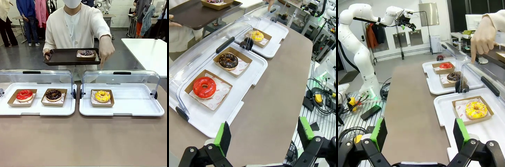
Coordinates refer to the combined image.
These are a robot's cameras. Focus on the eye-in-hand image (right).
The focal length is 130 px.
camera range to the yellow donut @ (476, 110) (cm):
46
the spot at (423, 66) range from camera (cm):
94
nearer item, the spot at (473, 150) vs the spot at (473, 25):
spot at (473, 150)
distance the yellow donut @ (476, 110) to the spot at (394, 50) (cm):
429
viewer distance to the spot at (453, 35) (cm):
337
the spot at (469, 121) depth estimate (cm):
44
the spot at (444, 27) distance from the spot at (469, 121) (cm):
422
